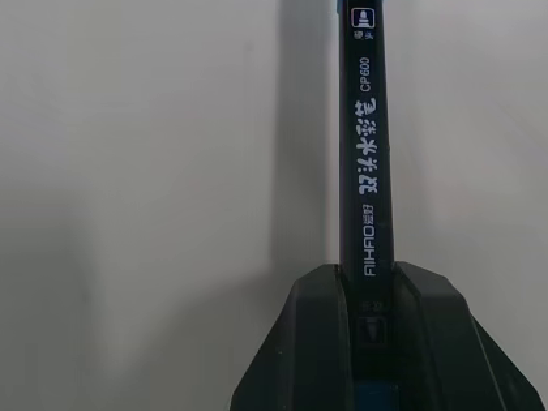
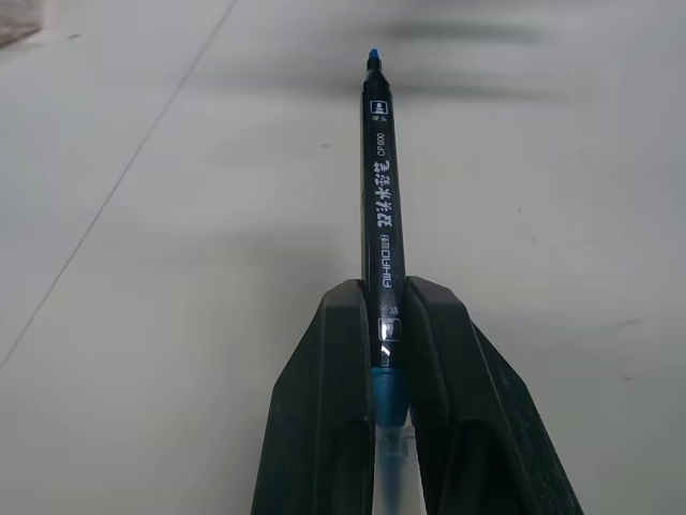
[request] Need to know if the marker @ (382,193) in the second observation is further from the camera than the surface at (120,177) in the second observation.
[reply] no
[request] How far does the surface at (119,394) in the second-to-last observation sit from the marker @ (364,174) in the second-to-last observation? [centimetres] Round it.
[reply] 7
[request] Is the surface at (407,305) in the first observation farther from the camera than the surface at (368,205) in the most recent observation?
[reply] no
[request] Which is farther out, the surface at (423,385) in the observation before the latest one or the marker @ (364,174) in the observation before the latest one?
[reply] marker @ (364,174) in the observation before the latest one
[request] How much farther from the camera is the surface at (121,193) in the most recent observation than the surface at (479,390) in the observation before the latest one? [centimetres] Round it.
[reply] 17
